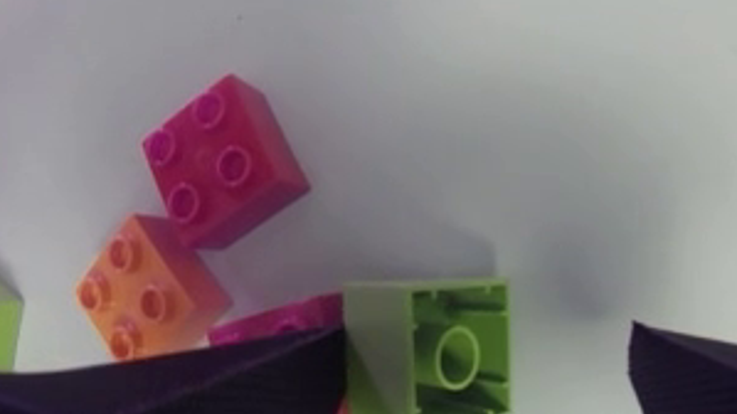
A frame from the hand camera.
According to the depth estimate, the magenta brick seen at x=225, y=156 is 13.0 centimetres from the camera.
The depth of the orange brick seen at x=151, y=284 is 13.3 centimetres.
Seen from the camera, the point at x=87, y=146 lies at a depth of 16.9 centimetres.
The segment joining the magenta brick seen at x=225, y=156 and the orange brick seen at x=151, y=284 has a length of 3.7 centimetres.
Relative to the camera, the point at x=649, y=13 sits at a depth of 12.5 centimetres.
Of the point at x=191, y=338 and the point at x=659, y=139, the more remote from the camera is the point at x=191, y=338.
